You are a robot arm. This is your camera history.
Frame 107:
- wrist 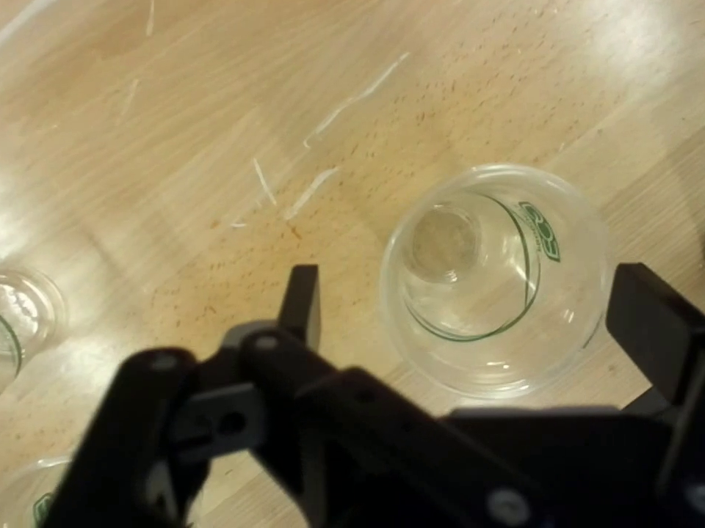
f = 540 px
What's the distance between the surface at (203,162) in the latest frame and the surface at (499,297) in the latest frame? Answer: approx. 19.2 cm
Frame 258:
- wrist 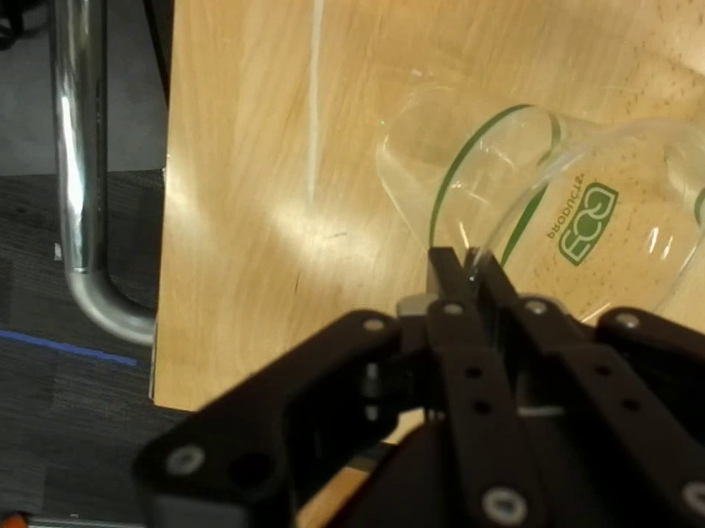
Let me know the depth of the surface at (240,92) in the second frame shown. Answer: approx. 25.6 cm
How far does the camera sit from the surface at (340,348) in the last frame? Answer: approx. 11.0 cm
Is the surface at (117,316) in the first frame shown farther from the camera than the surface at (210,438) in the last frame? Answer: yes
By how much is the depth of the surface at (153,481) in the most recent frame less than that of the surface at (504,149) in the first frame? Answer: 23.4 cm
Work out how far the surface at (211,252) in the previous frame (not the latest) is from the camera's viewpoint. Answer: approx. 31.4 cm
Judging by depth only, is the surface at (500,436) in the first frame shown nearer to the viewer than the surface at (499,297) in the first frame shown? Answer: yes
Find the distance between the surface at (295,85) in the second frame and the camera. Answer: approx. 25.3 cm
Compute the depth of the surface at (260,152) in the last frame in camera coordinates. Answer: approx. 27.0 cm
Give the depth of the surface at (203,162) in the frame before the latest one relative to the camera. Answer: approx. 30.4 cm
